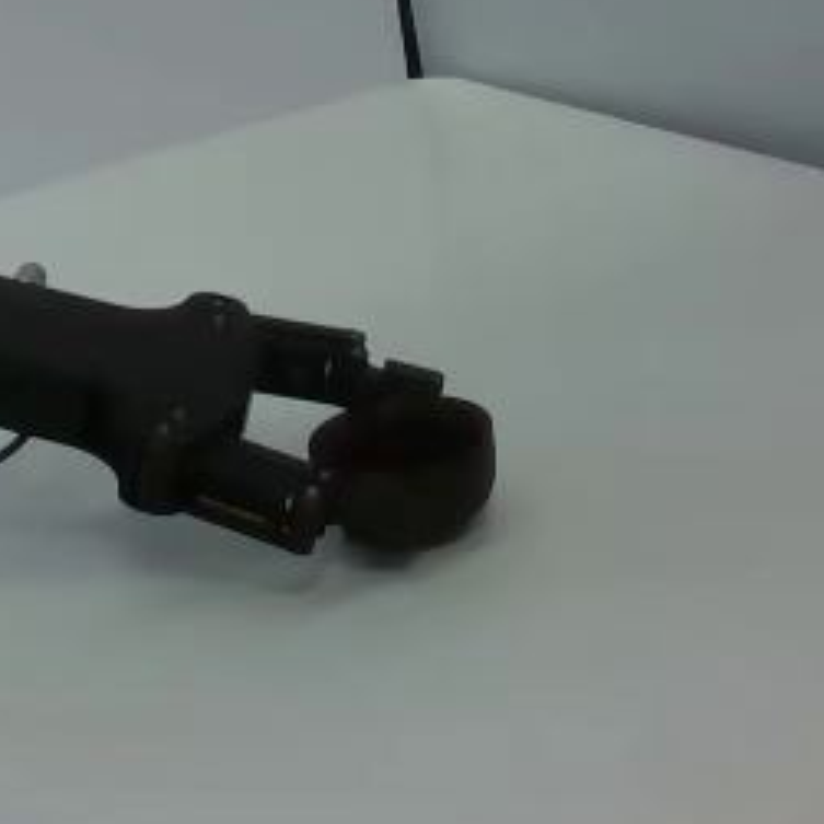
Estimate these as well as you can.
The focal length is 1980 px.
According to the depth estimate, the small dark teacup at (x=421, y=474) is 529 mm from the camera.
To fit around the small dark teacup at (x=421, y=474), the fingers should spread 47 mm.
